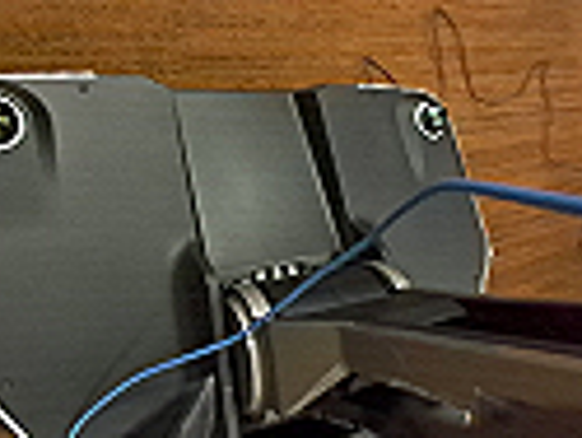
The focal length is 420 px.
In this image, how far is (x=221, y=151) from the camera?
51.0 cm

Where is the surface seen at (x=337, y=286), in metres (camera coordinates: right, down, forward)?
(0.042, 0.062, 0.389)

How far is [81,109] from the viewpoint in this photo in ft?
1.357

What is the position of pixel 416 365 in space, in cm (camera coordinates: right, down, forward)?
(6.4, 7.5, 21.8)

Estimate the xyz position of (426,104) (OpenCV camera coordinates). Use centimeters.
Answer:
(19.3, -16.3, 61.2)

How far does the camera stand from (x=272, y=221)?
0.507 meters

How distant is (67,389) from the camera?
1.158 ft

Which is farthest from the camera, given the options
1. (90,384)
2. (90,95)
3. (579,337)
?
(90,95)

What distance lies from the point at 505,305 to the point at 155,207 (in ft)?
1.032

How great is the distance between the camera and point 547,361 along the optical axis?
0.160 meters

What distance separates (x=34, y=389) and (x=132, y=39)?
1.845 ft

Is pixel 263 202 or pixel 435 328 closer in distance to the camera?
pixel 435 328

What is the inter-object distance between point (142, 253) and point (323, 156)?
0.261 meters

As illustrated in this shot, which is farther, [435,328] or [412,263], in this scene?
[412,263]

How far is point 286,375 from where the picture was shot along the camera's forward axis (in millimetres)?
320

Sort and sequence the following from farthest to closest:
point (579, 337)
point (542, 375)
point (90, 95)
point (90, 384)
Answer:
point (90, 95)
point (90, 384)
point (579, 337)
point (542, 375)

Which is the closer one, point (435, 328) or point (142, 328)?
point (435, 328)

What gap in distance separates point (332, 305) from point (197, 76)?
46.2cm

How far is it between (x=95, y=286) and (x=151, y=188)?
10.8cm

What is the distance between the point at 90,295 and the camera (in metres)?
0.378

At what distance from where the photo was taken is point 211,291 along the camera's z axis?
0.380 m

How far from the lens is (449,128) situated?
63.8cm

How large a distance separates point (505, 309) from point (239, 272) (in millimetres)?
271
